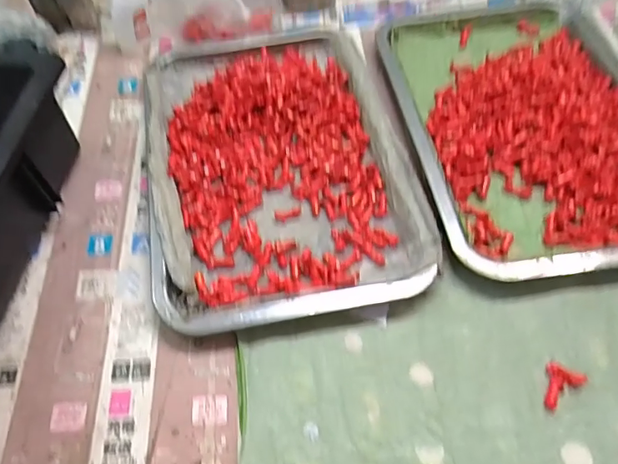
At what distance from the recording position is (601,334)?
0.35 meters

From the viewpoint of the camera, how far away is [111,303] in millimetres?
365

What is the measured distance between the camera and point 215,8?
0.51 meters

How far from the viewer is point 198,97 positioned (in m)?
0.46

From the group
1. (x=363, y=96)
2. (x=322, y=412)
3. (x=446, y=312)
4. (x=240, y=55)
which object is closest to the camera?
(x=322, y=412)

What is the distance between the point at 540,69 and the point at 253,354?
0.36 m

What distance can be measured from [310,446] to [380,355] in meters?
0.08

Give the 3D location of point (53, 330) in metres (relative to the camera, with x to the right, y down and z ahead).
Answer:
(-0.189, 0.073, 0.351)

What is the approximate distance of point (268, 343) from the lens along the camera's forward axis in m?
0.35

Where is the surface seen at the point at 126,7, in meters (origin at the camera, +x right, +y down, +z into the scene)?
(-0.184, -0.227, 0.483)

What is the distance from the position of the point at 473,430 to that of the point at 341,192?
19.9 centimetres

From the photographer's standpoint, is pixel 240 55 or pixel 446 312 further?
pixel 240 55

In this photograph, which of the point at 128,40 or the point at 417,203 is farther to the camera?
the point at 128,40

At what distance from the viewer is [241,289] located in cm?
36.4

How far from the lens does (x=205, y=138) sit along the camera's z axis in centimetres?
43.9

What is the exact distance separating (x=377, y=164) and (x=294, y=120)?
0.09 meters

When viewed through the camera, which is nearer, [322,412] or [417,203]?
[322,412]

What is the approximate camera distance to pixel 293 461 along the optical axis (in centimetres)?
30.8

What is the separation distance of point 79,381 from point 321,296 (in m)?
0.18

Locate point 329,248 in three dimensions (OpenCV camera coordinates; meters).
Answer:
(0.015, 0.013, 0.388)

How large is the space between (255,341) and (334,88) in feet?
0.83

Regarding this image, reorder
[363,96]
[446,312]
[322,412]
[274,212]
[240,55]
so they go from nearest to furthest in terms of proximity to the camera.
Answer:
[322,412], [446,312], [274,212], [363,96], [240,55]

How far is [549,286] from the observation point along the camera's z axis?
1.202 feet
